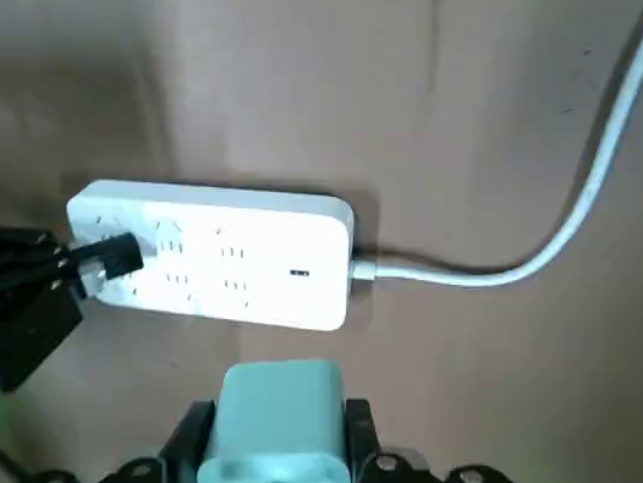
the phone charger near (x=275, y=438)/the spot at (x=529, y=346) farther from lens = The spot at (x=529, y=346)
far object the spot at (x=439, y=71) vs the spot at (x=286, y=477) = The spot at (x=439, y=71)
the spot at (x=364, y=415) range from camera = 5 in
